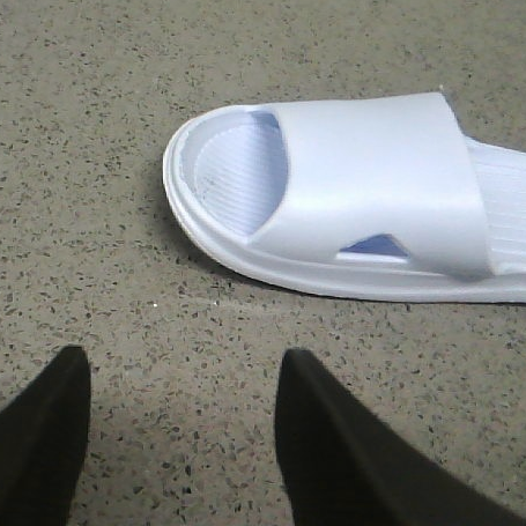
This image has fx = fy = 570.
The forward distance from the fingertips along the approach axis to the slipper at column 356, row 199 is 0.118 m.
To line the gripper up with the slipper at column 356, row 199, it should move 0.069 m right and 0.002 m up.
